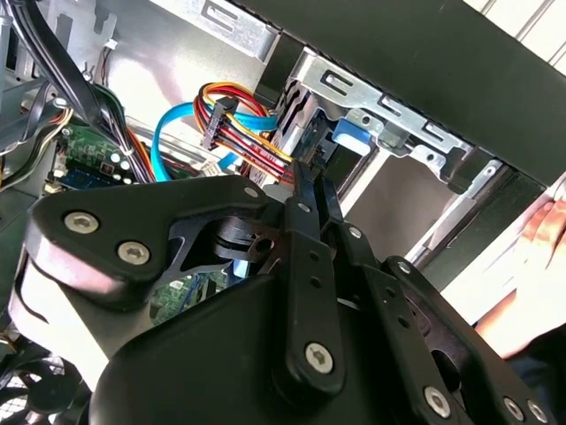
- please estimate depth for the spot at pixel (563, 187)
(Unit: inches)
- 13.6 inches
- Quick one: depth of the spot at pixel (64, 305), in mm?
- 68 millimetres
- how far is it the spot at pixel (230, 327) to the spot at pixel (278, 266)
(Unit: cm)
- 2.6 centimetres
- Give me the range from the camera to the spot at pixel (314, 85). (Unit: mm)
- 130 millimetres
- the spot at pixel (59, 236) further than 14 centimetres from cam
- nope
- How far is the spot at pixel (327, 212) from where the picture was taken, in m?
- 0.134 metres
